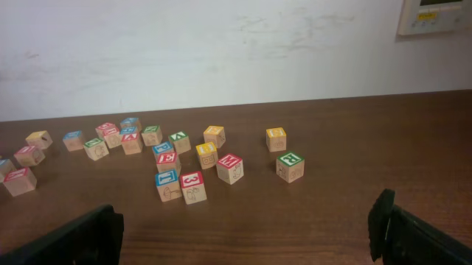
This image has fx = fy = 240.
Prompt: How much is the width of the block seen at [230, 170] (m)? A rough figure will do.
Response: 0.04 meters wide.

Prompt: Determine the physical width of the wooden cube seen at [290, 161]. (in m) A rough figure will do.
Response: Best guess: 0.04 meters.

Prompt: Guess how far the wooden cube seen at [290, 161] is from the lens. (in m) A rough figure will do.
Response: 0.35 meters from the camera.

Prompt: Give me the range from the camera to the block seen at [230, 170]. (in m) A rough figure will do.
Response: That's 0.35 meters.

Prompt: Using depth, how far is the block seen at [230, 170] from the wooden cube seen at [290, 161] (m)? A rough figure will do.
Response: 0.09 meters

